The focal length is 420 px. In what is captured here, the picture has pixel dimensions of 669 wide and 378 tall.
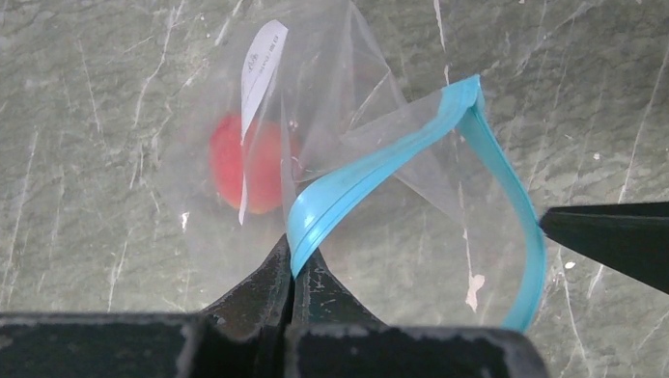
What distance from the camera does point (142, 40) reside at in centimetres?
36.2

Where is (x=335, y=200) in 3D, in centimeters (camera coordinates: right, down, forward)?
(0.0, 0.3, 11.4)

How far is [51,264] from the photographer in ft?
1.228

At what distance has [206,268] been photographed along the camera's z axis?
370 millimetres

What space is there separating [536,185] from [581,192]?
0.038 m

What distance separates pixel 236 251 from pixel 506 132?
255mm

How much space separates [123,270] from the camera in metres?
0.373

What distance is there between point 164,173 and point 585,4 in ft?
1.266

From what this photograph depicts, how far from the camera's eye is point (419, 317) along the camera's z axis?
14.45 inches

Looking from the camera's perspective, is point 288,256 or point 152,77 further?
point 152,77

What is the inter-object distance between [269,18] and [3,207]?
11.92 inches

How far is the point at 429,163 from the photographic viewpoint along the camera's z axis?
361 millimetres

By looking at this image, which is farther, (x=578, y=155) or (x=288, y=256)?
(x=578, y=155)

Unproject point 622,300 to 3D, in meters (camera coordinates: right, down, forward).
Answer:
(0.246, 0.095, 0.362)

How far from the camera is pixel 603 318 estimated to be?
363mm

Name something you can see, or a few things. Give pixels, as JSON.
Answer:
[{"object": "clear zip-top bag", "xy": [363, 85]}]

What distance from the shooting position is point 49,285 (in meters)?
0.375
